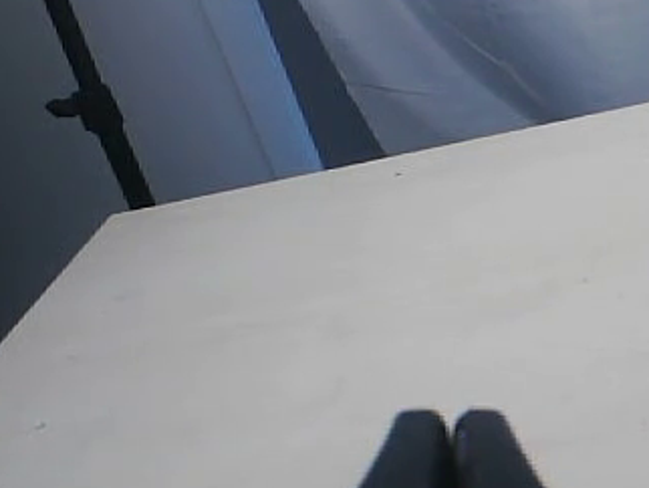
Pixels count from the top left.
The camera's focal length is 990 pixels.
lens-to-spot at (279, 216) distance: 70.1 cm
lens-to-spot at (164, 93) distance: 118.3 cm
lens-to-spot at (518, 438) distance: 41.7 cm
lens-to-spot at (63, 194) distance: 128.2 cm
